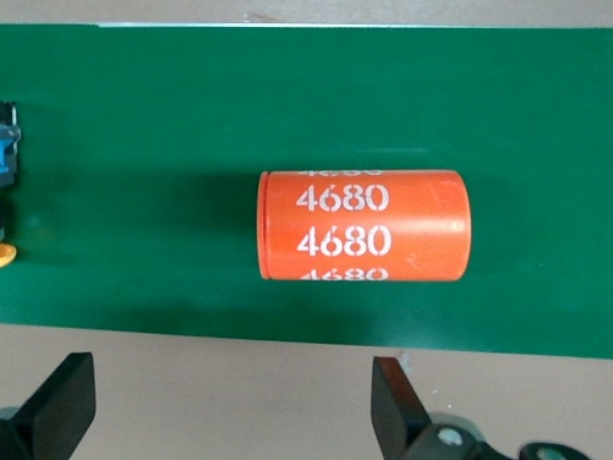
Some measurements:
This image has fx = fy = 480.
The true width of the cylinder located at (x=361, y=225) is 4.3 centimetres.
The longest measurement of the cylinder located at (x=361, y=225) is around 8.0 centimetres.
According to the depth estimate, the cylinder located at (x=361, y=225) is 17.5 centimetres from the camera.
